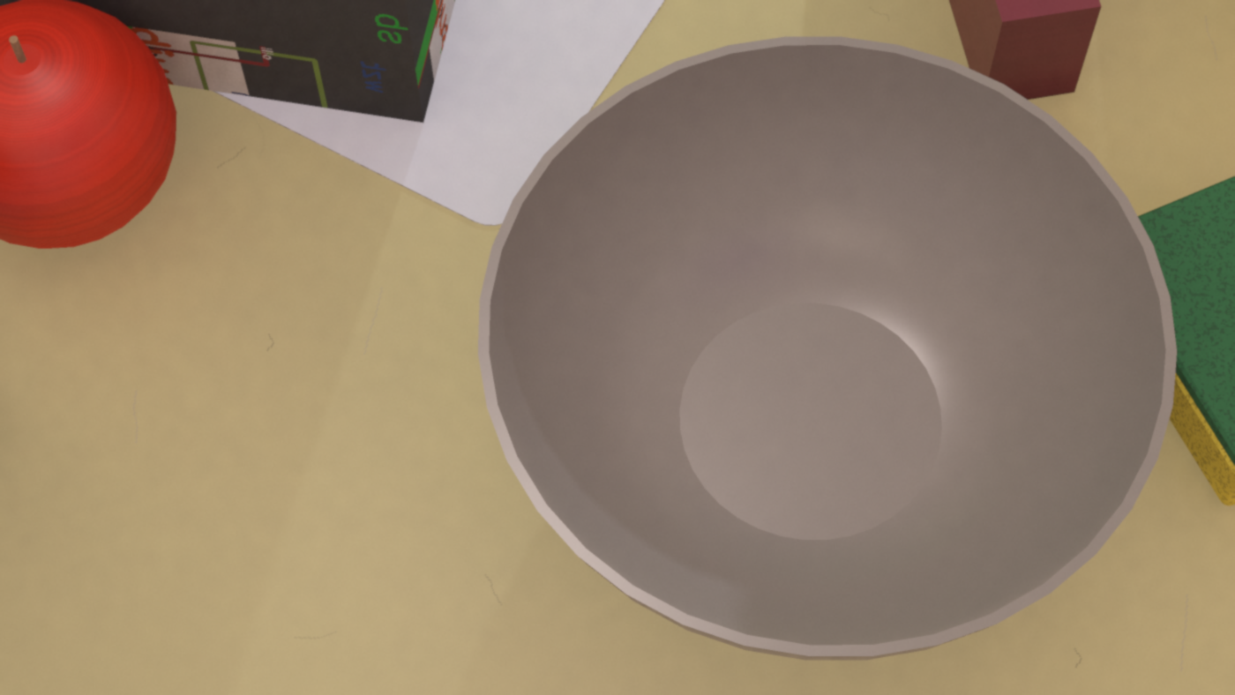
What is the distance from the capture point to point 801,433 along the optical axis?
677 mm

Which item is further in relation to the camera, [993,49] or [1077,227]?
[993,49]

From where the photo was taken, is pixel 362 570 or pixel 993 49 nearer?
pixel 362 570

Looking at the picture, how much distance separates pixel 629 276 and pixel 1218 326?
17.3 cm

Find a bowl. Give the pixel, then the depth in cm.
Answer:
[827, 347], 69.0 cm

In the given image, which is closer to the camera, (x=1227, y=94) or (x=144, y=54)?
(x=144, y=54)

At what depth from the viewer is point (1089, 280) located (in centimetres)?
65.9

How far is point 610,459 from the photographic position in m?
0.662

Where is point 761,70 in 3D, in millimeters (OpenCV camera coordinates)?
(43, -82, 673)

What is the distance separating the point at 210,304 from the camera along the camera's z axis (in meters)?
0.702

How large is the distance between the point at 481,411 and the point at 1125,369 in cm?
18.9

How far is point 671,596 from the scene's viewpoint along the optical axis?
622 millimetres

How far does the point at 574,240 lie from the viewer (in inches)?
26.35

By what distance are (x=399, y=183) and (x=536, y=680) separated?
17.0 centimetres

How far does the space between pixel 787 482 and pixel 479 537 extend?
0.092m

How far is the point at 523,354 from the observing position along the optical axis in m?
0.648

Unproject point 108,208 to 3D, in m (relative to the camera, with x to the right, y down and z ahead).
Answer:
(-0.150, -0.041, 0.675)

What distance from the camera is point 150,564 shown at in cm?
66.4
